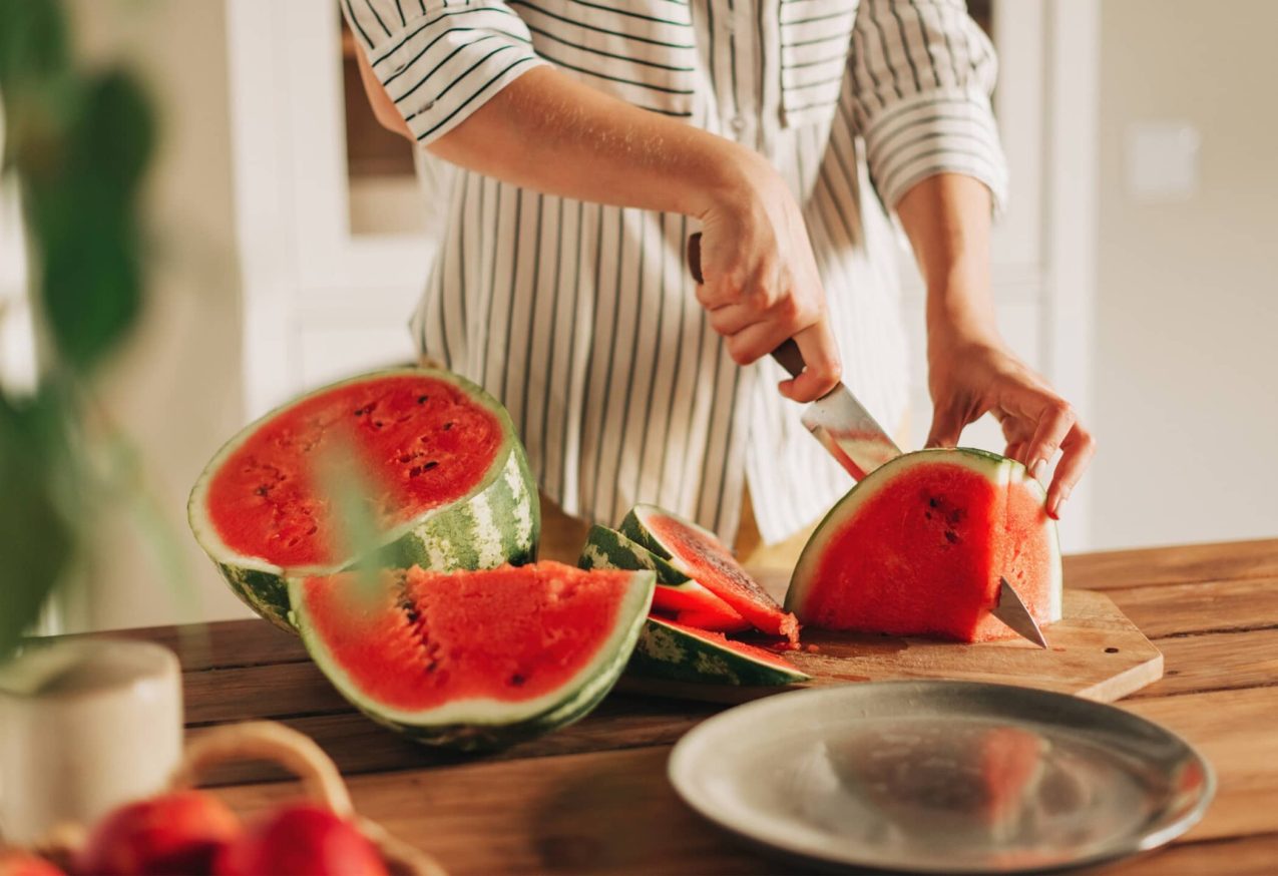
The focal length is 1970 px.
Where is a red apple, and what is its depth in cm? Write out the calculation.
Pixel: (160, 837)
Endpoints: (75, 857), (238, 819)
Size in pixels = sqrt((238 - 75)**2 + (857 - 819)**2) = 167 px
Physical size ~ 7.5 cm
Distance from the camera = focal length * physical size / size in pixels = 1970 * 7.5 / 167 = 88.5 cm
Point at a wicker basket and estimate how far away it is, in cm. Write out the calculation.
Pixel: (284, 756)
Endpoints: (38, 844), (441, 867)
Size in pixels = sqrt((441 - 38)**2 + (867 - 844)**2) = 404 px
Physical size ~ 19.5 cm
Distance from the camera = focal length * physical size / size in pixels = 1970 * 19.5 / 404 = 95.1 cm
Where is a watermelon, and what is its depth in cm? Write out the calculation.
Pixel: (473, 645)
Endpoints: (307, 648), (634, 643)
Size in pixels = sqrt((634 - 307)**2 + (648 - 643)**2) = 327 px
Physical size ~ 19.8 cm
Distance from the camera = focal length * physical size / size in pixels = 1970 * 19.8 / 327 = 119.3 cm
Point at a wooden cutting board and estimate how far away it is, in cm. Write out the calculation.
Pixel: (1062, 666)
Endpoints: (621, 681), (1158, 649)
Size in pixels = sqrt((1158 - 621)**2 + (681 - 649)**2) = 538 px
Physical size ~ 36.7 cm
Distance from the camera = focal length * physical size / size in pixels = 1970 * 36.7 / 538 = 134.4 cm
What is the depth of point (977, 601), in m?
1.39
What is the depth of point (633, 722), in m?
1.24
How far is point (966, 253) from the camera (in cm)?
171.6
